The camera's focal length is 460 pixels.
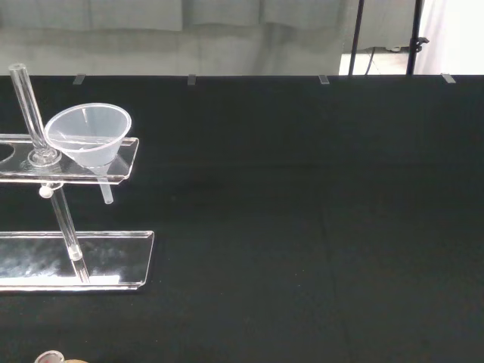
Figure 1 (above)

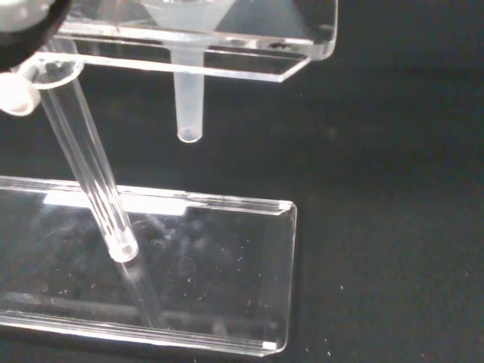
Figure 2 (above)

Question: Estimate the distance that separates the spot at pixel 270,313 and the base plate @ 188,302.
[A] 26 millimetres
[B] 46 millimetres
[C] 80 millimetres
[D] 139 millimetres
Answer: [B]

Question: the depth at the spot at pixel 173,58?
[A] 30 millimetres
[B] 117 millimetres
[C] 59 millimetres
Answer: [B]

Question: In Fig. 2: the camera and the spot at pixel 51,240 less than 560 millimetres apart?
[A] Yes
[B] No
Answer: [A]

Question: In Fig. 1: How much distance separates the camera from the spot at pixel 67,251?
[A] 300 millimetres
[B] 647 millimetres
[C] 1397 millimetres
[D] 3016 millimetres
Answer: [B]

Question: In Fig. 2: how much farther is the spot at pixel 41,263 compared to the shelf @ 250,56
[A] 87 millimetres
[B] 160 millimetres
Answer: [B]

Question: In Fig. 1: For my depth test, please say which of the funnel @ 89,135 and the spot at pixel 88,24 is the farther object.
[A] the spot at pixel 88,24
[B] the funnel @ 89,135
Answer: [A]

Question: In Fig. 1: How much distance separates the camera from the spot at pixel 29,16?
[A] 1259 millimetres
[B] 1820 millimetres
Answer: [A]

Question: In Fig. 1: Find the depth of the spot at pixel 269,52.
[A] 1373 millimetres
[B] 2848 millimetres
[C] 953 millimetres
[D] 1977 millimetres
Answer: [A]

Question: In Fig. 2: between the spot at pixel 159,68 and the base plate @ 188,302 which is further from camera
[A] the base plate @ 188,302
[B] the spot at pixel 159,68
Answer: [A]

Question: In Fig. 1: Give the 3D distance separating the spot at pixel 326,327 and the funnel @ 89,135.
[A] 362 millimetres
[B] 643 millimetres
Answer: [A]

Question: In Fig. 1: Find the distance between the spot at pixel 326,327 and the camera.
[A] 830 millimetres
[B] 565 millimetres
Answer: [B]

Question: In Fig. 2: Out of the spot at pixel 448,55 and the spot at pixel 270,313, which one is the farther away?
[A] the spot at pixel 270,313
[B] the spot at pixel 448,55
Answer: [B]

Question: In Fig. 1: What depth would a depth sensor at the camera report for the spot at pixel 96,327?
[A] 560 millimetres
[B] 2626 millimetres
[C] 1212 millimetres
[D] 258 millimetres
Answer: [A]

